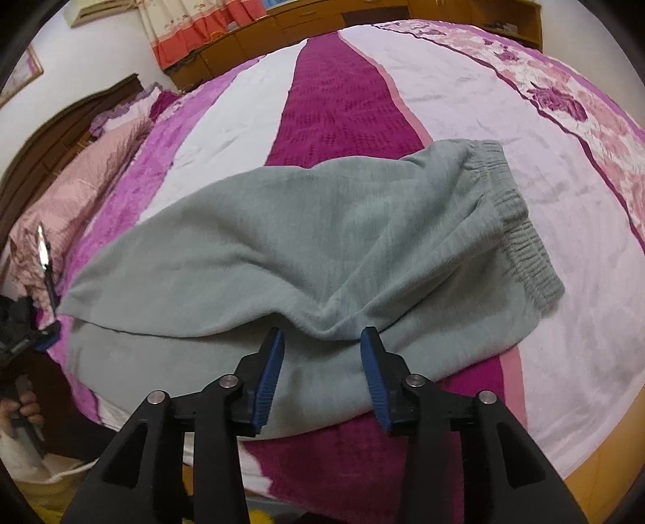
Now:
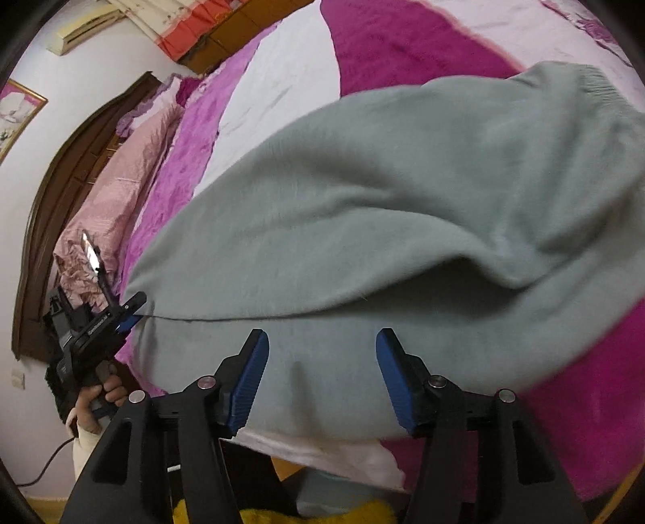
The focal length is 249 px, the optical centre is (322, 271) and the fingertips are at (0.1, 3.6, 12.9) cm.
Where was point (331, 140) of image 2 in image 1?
[232, 207]
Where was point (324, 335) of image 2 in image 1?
[205, 356]
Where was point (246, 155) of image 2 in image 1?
[181, 200]
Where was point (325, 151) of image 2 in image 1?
[227, 215]
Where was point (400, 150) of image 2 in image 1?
[275, 224]
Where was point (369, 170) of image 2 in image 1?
[251, 237]
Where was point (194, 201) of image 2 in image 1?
[137, 228]
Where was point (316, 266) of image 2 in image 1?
[207, 303]
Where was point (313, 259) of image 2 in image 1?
[206, 297]
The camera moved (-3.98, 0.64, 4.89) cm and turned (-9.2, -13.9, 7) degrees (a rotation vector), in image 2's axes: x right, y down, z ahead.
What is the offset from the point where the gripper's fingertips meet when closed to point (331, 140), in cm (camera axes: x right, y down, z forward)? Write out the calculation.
Same point in image 1: (232, 207)
Lens distortion: too large to triangulate
Depth by eye ~ 15.3 cm
Right of the camera ~ 0.6 cm
Down from the camera ~ -8.9 cm
From the fingertips = (right, down, depth) - fingertips = (0.6, -8.9, 15.3) - (0.1, 3.6, 12.9) = (0.5, -12.5, 2.4) cm
Would the fingertips close on that exact spot? no
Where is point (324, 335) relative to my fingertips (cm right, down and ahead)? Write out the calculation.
Same point in image 1: (205, 356)
Lens distortion: too large to triangulate
Depth by eye ~ 13.8 cm
Right of the camera ~ 0.1 cm
Down from the camera ~ 3.7 cm
From the fingertips = (right, down, depth) - fingertips = (0.1, 3.7, 13.8) - (0.1, 3.6, 12.9) = (0.0, 0.1, 0.9) cm
Would the fingertips close on that exact spot? maybe
